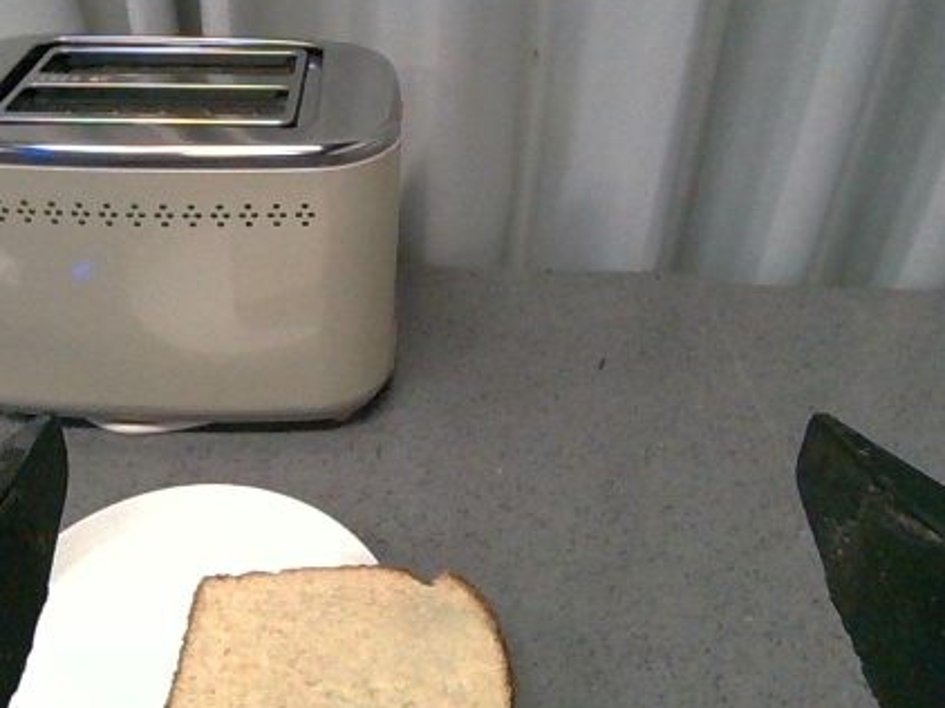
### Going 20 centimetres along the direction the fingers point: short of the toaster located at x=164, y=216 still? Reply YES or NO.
YES

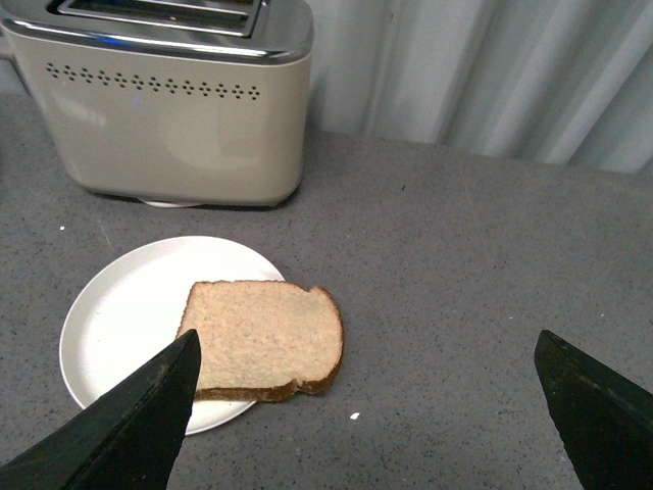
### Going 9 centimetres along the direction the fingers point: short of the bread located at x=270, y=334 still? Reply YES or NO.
YES

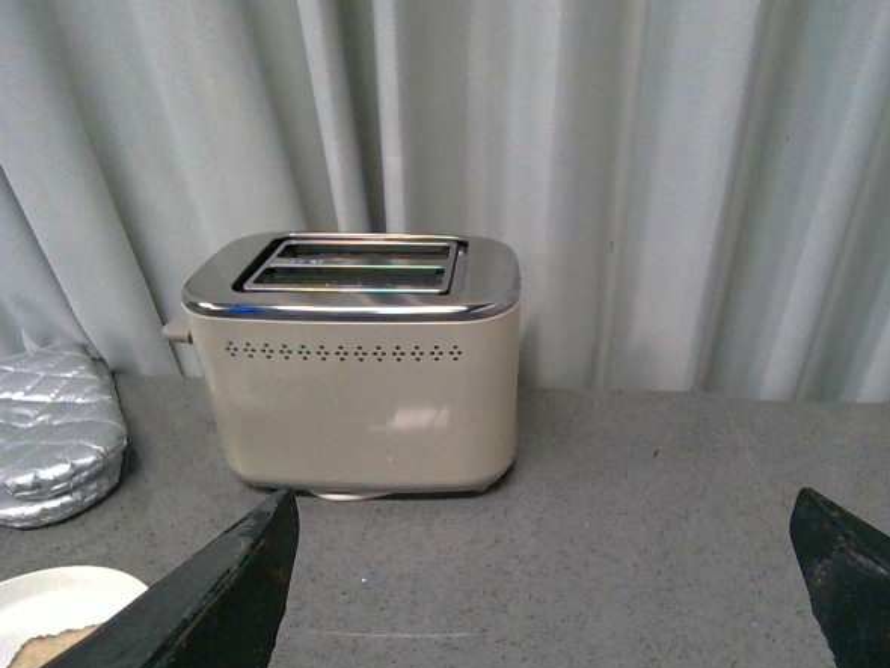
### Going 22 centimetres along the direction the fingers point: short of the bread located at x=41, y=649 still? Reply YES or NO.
NO

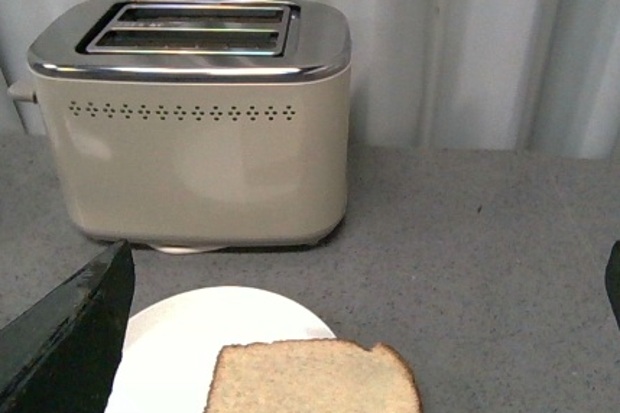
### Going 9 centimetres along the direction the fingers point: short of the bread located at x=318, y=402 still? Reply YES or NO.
YES

